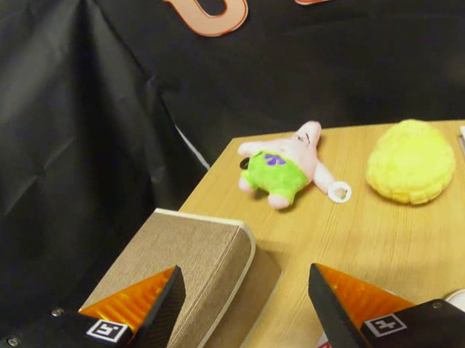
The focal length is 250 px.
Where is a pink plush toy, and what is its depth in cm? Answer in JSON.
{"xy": [288, 165], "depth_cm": 48.8}
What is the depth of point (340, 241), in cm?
38.7
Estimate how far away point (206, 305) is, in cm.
23.0
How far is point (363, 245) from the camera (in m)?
0.354
